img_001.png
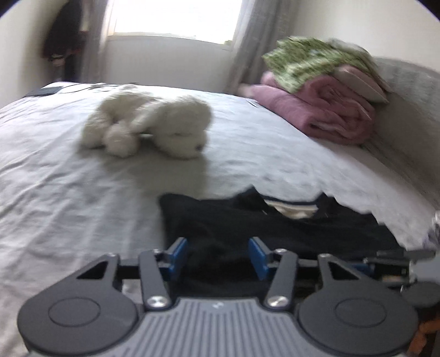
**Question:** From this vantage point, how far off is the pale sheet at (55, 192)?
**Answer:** Close to 8.7 inches.

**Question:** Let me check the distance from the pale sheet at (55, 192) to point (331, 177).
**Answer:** I get 22.6 inches.

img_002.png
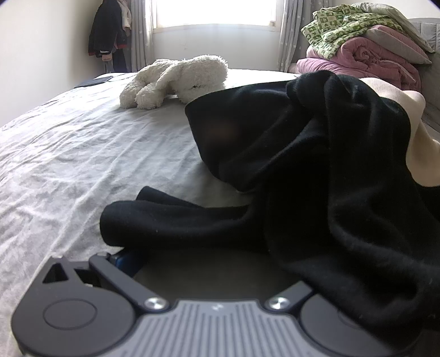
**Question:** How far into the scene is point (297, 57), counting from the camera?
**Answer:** 74.9 inches.

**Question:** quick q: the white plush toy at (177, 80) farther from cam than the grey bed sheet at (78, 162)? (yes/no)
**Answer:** Yes.

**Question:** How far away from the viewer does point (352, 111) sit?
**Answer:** It's about 4.1 inches away.

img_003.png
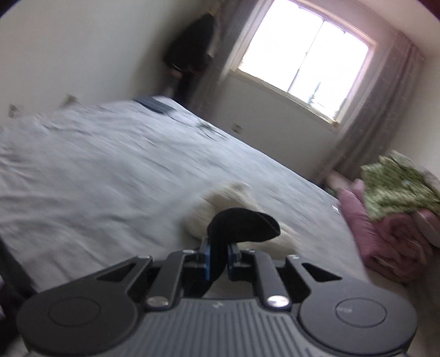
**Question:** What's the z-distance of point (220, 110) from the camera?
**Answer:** 90.2 inches.

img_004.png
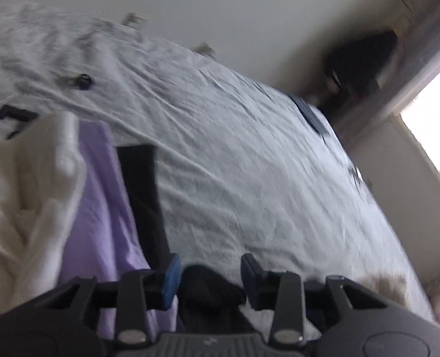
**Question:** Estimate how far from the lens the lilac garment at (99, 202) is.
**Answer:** It's roughly 6.4 inches from the lens.

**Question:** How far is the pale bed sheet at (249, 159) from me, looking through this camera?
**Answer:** 20.9 inches, roughly.

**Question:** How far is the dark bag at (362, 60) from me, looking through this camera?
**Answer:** It's about 71.2 inches away.

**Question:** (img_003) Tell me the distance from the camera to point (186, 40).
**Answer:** The camera is 67.7 inches from point (186, 40).

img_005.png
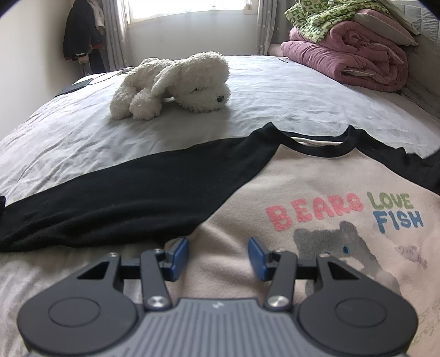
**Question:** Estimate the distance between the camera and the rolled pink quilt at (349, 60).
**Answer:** The rolled pink quilt at (349, 60) sits about 22.5 inches away.

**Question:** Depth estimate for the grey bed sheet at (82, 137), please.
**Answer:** Around 13.4 inches.

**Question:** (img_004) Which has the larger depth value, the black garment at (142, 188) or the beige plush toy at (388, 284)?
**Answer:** The beige plush toy sits farther back.

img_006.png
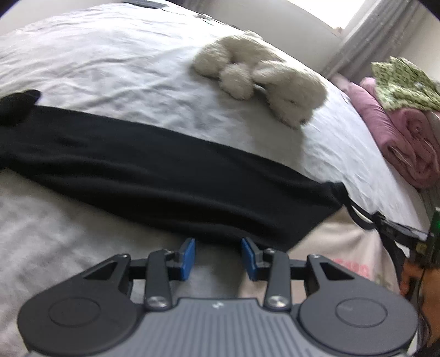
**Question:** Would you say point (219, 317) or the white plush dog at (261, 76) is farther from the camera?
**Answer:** Farther: the white plush dog at (261, 76)

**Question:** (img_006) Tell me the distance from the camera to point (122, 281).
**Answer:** The camera is 3.0 inches from point (122, 281).

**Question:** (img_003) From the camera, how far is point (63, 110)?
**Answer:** Estimated at 26.6 inches.

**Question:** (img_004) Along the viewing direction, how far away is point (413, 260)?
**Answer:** I'd say 70.9 inches.

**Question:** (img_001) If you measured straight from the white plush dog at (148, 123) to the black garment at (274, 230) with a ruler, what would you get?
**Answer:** ~10.2 inches

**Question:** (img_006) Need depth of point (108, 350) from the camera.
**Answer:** Point (108, 350) sits about 1.4 inches away.

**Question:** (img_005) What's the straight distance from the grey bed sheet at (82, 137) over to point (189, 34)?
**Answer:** About 82.9 inches, straight-line.

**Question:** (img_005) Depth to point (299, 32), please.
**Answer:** 28.7 inches or so.

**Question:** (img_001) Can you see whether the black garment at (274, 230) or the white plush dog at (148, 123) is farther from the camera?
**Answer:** The white plush dog is farther.

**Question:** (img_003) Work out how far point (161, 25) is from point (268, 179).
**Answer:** About 72.0 inches apart.

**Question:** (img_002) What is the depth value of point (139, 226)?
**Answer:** Approximately 4.4 inches.

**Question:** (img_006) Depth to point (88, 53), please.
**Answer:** Looks like 10.7 inches.

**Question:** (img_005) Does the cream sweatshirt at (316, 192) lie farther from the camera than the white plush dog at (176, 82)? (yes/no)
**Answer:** No.

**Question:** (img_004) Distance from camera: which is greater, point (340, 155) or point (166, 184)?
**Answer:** Point (340, 155) is further away.

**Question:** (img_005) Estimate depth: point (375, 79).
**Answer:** Its depth is about 23.5 inches.

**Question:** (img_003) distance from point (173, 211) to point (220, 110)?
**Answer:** Looks like 80.8 inches.

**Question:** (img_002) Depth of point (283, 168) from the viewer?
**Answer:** It's 4.8 inches away.

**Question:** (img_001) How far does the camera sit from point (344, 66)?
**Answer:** 26.2 inches or so.

